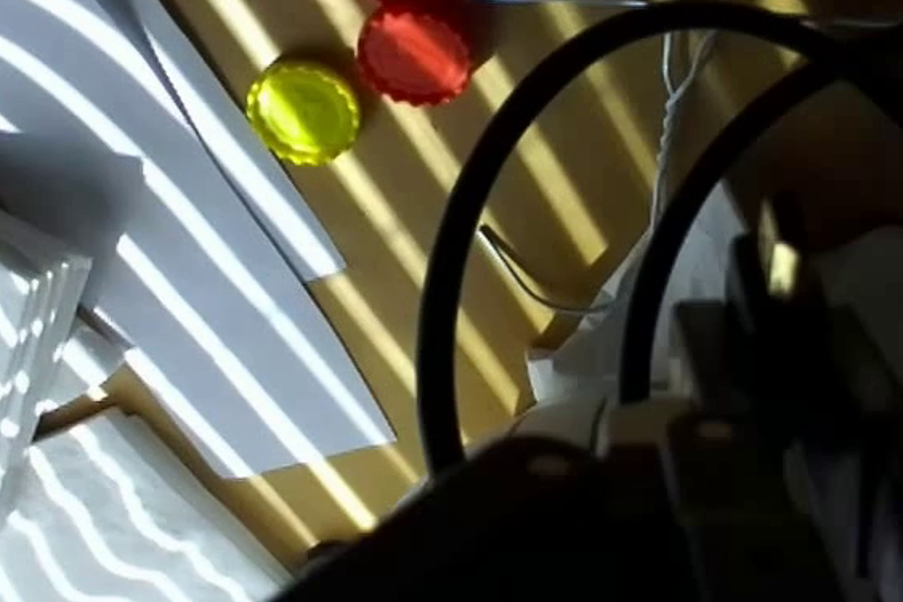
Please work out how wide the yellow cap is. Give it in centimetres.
3.1 cm
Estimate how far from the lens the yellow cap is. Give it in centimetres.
33.0 cm
